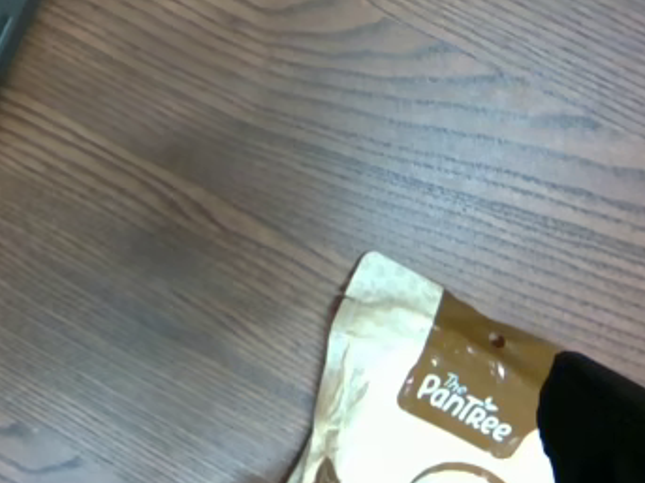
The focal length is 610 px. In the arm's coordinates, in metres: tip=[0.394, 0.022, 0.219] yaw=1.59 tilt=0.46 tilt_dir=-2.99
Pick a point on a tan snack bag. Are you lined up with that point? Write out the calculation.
Tan snack bag: pixel (435, 373)
Where the gripper would land: (262, 233)
Error right in the picture ~ 0.083 m
Error up in the picture ~ -0.063 m
Picture right, in the arm's axes = (cos(yaw), sin(yaw)) = (cos(1.59), sin(1.59)) = (-0.019, 1.000)
Picture up, in the arm's axes = (-sin(yaw), cos(yaw)) = (-1.000, -0.019)
Move = error right * picture right + error up * picture up = 0.083 * (-0.019, 1.000) + (-0.063) * (-1.000, -0.019) = (0.061, 0.084) m
Goal = tip + move = (0.394, 0.022) + (0.061, 0.084) = (0.455, 0.106) m
Length of the move = sqrt(0.061**2 + 0.084**2) = 0.104 m
Lined up (within 0.02 m)? 0.104 >= 0.02, so no
